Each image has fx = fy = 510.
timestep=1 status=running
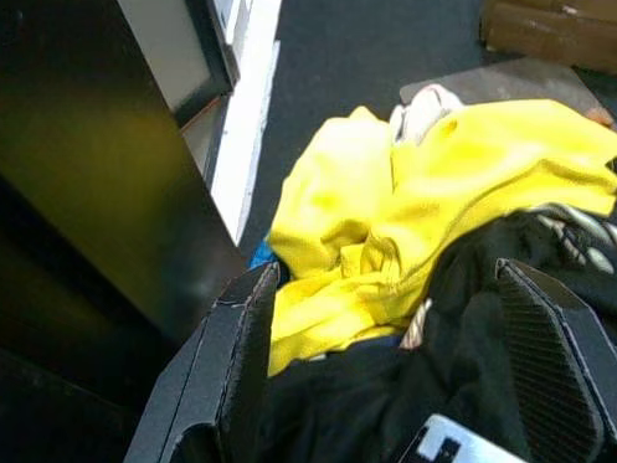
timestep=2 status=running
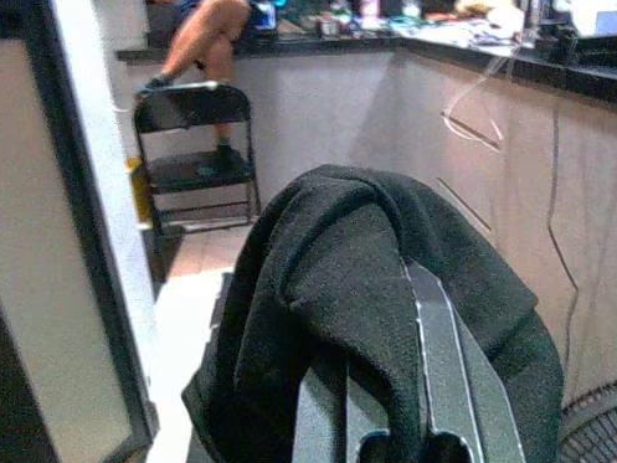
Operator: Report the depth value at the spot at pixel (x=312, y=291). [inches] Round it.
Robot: 3 inches
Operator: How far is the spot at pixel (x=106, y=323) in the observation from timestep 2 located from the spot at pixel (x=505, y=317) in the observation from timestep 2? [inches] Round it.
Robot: 39 inches
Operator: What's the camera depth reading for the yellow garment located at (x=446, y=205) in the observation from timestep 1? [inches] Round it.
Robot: 10 inches
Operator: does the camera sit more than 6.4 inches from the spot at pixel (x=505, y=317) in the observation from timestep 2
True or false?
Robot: false
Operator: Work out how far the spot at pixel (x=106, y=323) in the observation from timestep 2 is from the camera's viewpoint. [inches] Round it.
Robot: 39 inches
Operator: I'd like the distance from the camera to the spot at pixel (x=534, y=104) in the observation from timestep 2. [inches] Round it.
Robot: 42 inches
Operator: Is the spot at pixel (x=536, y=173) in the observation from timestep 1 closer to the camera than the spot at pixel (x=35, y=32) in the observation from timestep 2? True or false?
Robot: true
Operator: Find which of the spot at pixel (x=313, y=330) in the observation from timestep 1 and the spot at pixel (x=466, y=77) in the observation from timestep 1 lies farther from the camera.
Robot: the spot at pixel (x=466, y=77) in the observation from timestep 1
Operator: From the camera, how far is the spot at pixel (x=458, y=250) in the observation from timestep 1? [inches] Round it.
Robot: 9 inches
